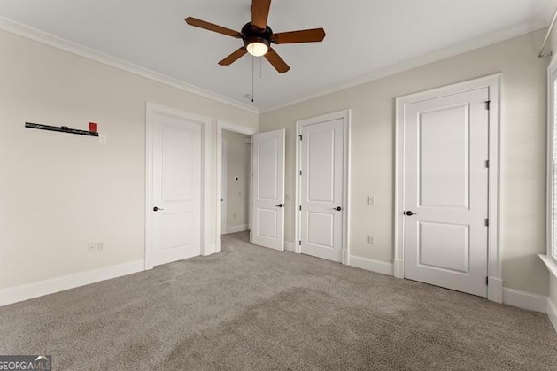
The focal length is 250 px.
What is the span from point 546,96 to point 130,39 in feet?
14.2

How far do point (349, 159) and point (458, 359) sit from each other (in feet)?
8.59

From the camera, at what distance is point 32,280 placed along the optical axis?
266 centimetres

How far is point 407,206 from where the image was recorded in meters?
3.23

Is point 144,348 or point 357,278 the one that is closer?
point 144,348

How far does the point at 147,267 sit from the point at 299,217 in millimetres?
2531

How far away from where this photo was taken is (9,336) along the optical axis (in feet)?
6.49

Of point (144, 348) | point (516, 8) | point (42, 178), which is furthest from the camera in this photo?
point (42, 178)

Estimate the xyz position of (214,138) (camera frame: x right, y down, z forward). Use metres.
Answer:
(-1.16, -0.85, 4.49)

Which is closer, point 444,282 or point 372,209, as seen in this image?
point 444,282

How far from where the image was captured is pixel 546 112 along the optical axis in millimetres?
2344

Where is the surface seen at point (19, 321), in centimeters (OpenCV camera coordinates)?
(-228, 120, 218)

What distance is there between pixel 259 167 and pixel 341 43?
109 inches

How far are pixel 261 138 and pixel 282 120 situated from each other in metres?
0.56

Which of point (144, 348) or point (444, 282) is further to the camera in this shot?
point (444, 282)

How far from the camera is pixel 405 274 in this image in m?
3.23

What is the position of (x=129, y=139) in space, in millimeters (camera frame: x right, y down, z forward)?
(-2054, -635, 3418)

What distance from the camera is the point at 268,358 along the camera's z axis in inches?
68.6

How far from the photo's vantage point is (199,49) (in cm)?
296

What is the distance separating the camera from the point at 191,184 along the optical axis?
13.9ft

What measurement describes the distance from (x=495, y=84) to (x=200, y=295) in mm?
3917

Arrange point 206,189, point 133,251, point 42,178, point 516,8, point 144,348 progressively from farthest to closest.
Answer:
point 206,189 → point 133,251 → point 42,178 → point 516,8 → point 144,348

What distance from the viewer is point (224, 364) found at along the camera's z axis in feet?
5.49
